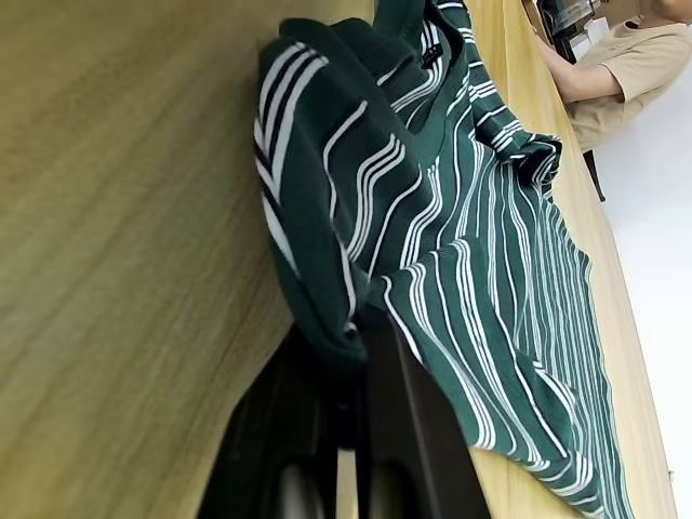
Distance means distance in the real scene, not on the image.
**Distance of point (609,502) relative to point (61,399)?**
About 14.6 in

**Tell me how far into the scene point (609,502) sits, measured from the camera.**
About 10.4 in

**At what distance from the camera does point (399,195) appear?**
About 5.6 in

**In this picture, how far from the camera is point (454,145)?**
About 9.1 in

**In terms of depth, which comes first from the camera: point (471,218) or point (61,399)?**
Point (61,399)

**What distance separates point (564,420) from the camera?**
About 8.6 in

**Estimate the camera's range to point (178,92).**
About 3.9 in

